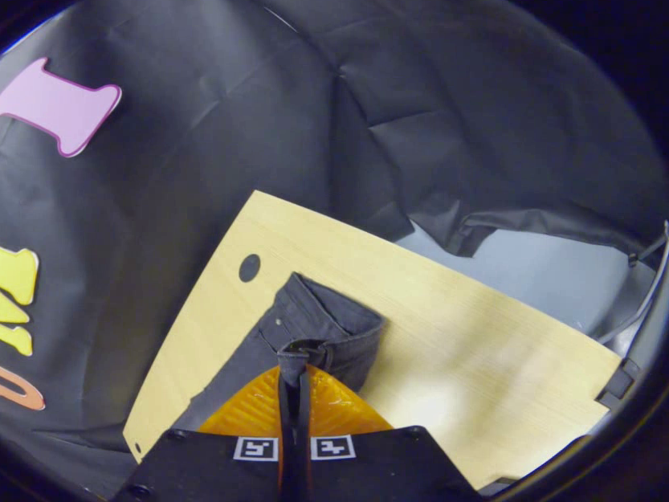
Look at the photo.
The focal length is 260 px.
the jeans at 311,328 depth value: 29.9 centimetres.
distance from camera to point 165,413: 39.5 centimetres.
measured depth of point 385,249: 30.5 centimetres.
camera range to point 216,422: 6.6 centimetres.
